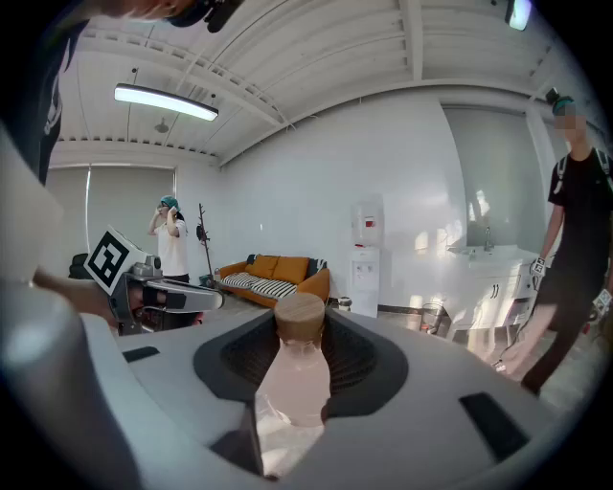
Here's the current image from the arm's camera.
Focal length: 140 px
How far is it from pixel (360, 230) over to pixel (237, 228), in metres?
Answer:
2.57
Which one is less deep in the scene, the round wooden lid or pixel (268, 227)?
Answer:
round wooden lid
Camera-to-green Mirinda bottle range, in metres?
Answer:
Green Mirinda bottle not visible
